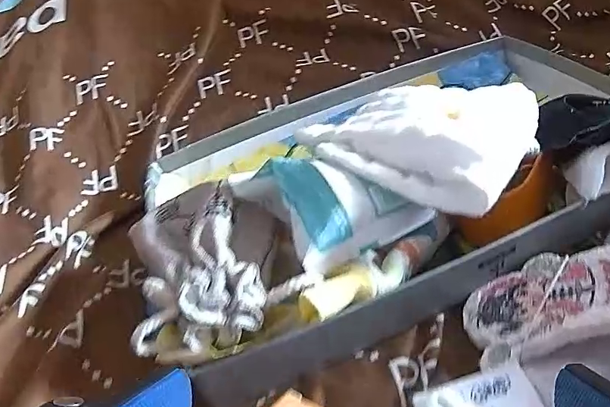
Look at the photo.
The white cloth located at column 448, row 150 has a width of 11.6cm.
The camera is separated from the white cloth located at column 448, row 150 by 27.8cm.
